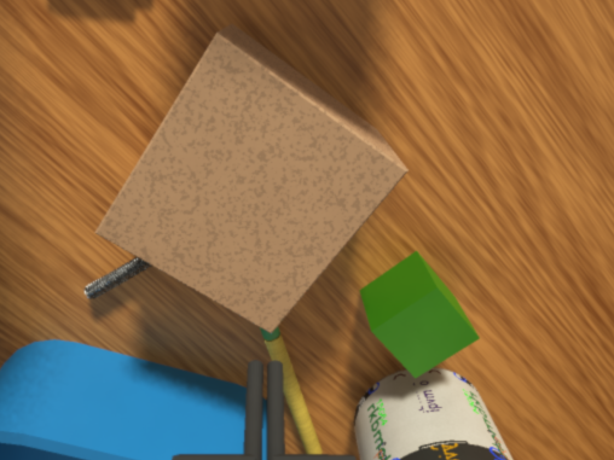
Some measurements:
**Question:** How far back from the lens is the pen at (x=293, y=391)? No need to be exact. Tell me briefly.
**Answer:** I'd estimate 11 in.

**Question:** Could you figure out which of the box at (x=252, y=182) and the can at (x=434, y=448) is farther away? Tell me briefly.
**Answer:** The can sits farther back.

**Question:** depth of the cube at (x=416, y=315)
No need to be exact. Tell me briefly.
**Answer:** Roughly 9 in from the viewpoint.

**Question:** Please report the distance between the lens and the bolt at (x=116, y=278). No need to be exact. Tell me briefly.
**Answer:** The bolt at (x=116, y=278) sits about 10 in away.

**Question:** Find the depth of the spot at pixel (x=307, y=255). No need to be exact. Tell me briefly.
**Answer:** Looks like 7 in.

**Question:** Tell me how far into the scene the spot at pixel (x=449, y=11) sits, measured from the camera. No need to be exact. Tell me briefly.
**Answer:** Looks like 8 in.

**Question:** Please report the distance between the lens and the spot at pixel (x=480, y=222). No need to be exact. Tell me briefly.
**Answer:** It's 10 in away.

